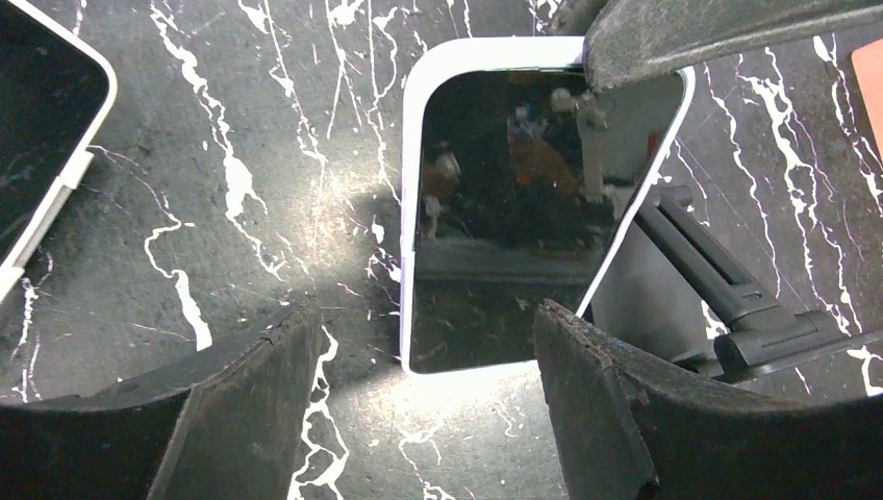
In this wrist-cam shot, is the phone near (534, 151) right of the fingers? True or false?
true
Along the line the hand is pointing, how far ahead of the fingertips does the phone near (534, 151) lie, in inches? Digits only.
0.5
